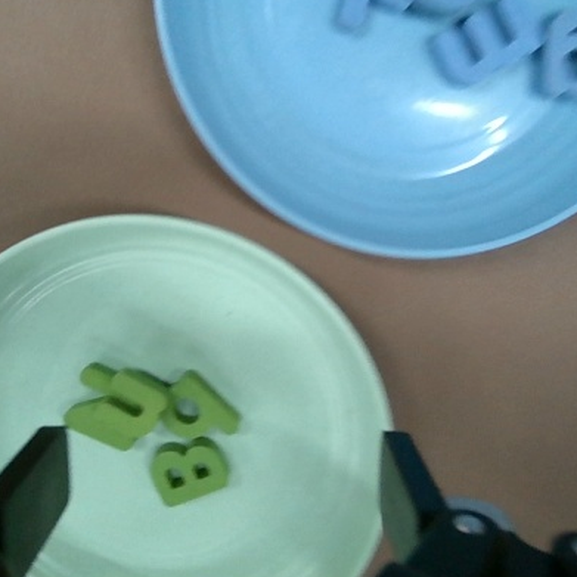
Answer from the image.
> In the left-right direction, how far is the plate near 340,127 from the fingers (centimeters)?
Right 4.1 centimeters.
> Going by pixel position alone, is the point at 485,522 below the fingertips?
Yes.
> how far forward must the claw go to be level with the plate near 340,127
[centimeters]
About 7.0 centimeters.
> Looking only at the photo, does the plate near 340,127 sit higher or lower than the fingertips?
Higher.
